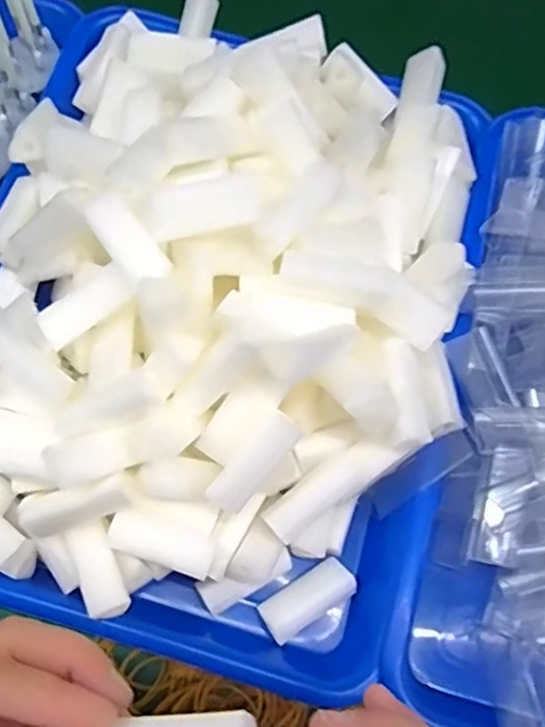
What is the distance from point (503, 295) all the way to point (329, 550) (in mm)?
153

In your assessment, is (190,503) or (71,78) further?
(71,78)

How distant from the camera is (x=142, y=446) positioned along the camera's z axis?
9.96 inches

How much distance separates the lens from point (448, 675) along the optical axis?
0.300 m

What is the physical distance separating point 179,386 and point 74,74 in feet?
0.684

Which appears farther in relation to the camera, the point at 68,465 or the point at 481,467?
the point at 481,467

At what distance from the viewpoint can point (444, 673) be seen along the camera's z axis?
30.1 centimetres

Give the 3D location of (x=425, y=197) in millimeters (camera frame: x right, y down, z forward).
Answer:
(74, -80, 343)

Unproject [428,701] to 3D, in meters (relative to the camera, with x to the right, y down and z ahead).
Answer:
(0.067, 0.146, 0.274)

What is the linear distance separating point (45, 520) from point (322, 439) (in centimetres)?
12.9

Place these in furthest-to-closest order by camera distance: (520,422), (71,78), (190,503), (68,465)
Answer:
(71,78)
(520,422)
(190,503)
(68,465)

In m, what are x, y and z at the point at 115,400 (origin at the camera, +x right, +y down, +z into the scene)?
(-0.062, 0.015, 0.247)

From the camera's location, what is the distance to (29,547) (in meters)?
0.267

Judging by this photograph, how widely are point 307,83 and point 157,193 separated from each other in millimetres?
115

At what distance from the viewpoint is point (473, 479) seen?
315mm

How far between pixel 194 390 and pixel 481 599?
17.3 cm

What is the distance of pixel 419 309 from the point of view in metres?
0.291

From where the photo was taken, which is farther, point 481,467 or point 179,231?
point 481,467

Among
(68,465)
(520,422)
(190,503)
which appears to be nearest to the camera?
(68,465)

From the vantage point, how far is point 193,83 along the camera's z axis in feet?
1.038

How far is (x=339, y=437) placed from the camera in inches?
11.87

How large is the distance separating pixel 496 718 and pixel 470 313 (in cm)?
18.5

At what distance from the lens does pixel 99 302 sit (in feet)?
0.894
